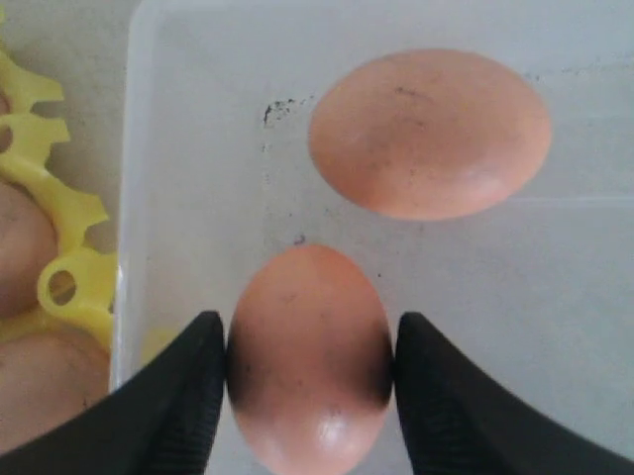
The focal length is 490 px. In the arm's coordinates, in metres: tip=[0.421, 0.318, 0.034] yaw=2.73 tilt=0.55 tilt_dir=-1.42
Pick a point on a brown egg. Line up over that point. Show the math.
Brown egg: pixel (310, 356)
Spot straight below the gripper: (313, 346)
Error right in the picture ≈ 0.004 m
Error up in the picture ≈ 0.001 m
Picture right, in the arm's axes = (cos(yaw), sin(yaw)) = (cos(2.73), sin(2.73)) = (-0.916, 0.400)
Picture up, in the arm's axes = (-sin(yaw), cos(yaw)) = (-0.400, -0.916)
Move = error right * picture right + error up * picture up = 0.004 * (-0.916, 0.400) + 0.001 * (-0.400, -0.916) = (-0.004, 0.001) m
New position = tip + move = (0.421, 0.318) + (-0.004, 0.001) = (0.417, 0.319) m
Distance to move = sqrt((-0.004)^2 + 0.001^2) = 0.004 m
Lined up already (within 0.02 m)? 0.004 < 0.02, so yes
